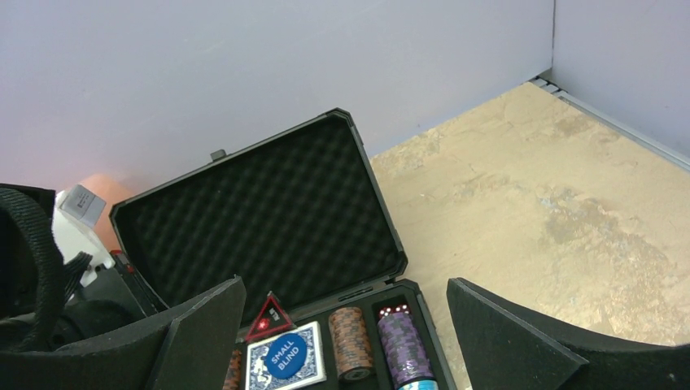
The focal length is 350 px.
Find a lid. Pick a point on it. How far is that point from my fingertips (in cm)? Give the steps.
Where the fingertips would meet: pixel (345, 286), depth ~ 14.6 cm
Lid: pixel (274, 217), depth ~ 44.6 cm
Ahead = object depth - fingertip depth = 44.6 - 14.6 = 30.0 cm
Right of the fingertips ~ -9.4 cm
Down from the fingertips ~ -1.3 cm
Straight-line distance = sqrt(ahead**2 + right**2 + down**2) = sqrt(30.0**2 + (-9.4)**2 + (-1.3)**2) = 31.5 cm
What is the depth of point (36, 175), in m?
0.525
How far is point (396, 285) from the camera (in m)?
0.407
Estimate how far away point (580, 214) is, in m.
0.441
